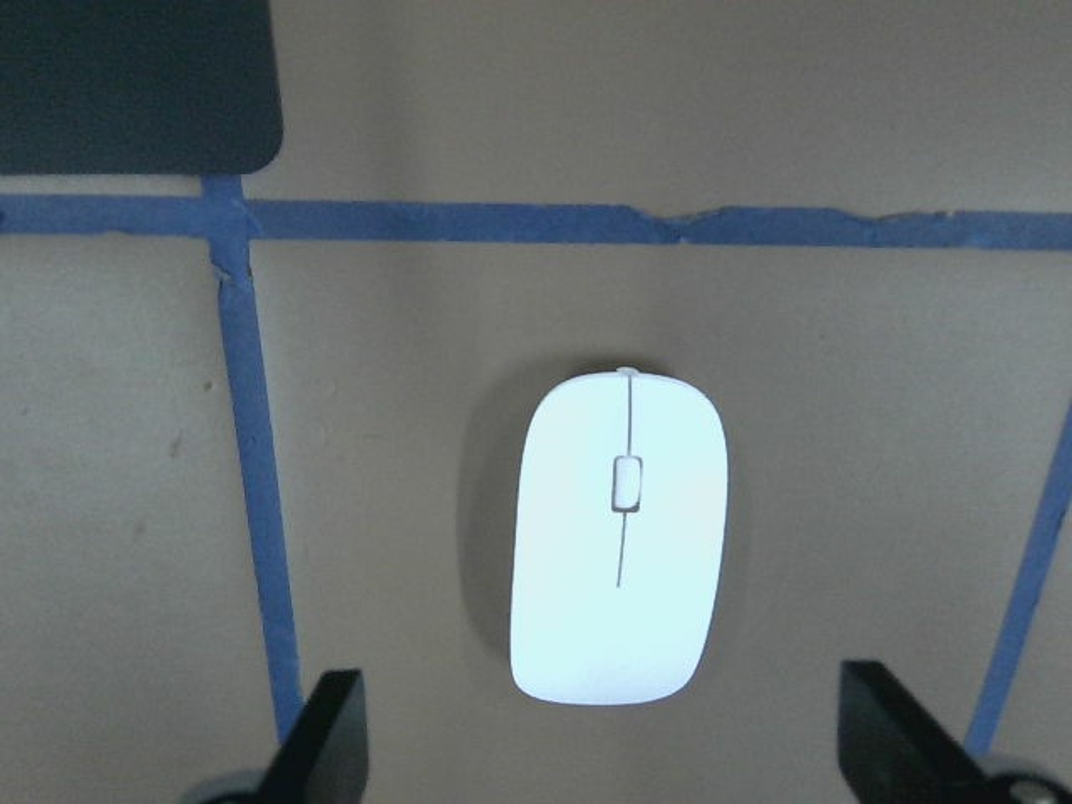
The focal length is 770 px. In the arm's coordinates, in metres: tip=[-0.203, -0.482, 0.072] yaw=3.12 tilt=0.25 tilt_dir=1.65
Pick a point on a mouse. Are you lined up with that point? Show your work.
Mouse: at (623, 484)
Spot straight below the gripper: (578, 549)
Offset right in the image ≈ 0.013 m
Offset up in the image ≈ 0.019 m
Image right, in the arm's axes = (cos(yaw), sin(yaw)) = (cos(3.12), sin(3.12)) = (-1.000, 0.022)
Image up, in the arm's axes = (-sin(yaw), cos(yaw)) = (-0.022, -1.000)
Move = offset right × image right + offset up × image up = 0.013 × (-1.000, 0.022) + 0.019 × (-0.022, -1.000) = (-0.013, -0.019) m
New position = tip + move = (-0.203, -0.482) + (-0.013, -0.019) = (-0.216, -0.501) m
Distance to move = √((-0.013)² + (-0.019)²) = 0.023 m
Lined up (within 0.02 m)? 0.023 ≥ 0.02, so no
